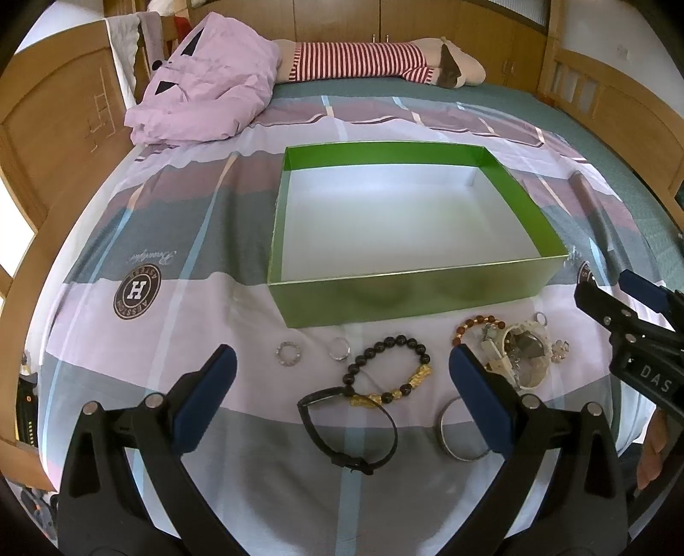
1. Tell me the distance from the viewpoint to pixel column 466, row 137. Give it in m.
Looks like 0.459 metres.
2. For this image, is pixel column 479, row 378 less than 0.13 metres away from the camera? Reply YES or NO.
YES.
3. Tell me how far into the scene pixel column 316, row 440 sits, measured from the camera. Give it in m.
Somewhere near 0.168 metres.
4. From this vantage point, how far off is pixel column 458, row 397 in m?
Approximately 0.184 metres.
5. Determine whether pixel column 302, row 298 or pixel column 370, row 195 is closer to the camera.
Pixel column 302, row 298, it seems.
